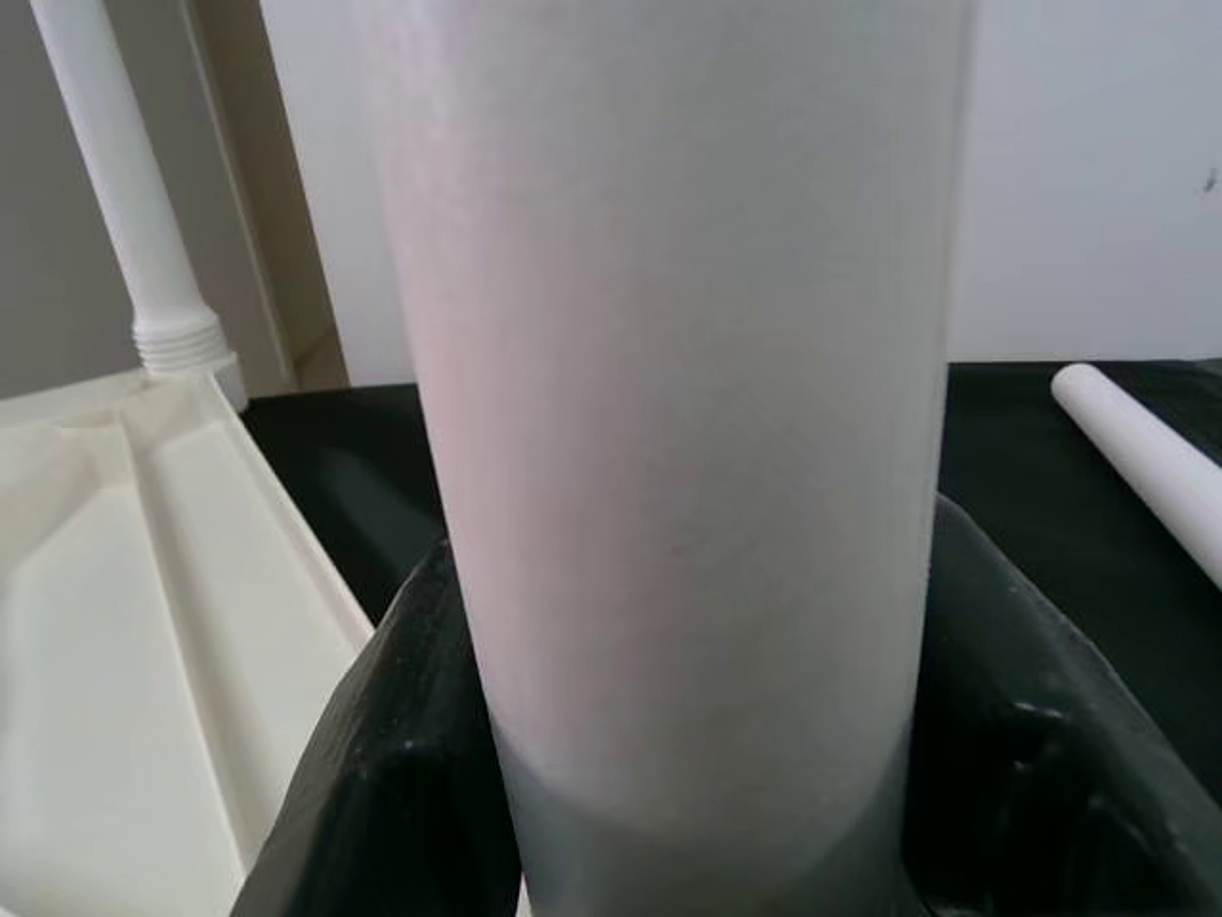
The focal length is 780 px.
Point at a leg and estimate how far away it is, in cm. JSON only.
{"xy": [669, 383], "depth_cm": 5.0}
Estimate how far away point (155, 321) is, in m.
0.45
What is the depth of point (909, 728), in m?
0.06
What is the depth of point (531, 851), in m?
0.06
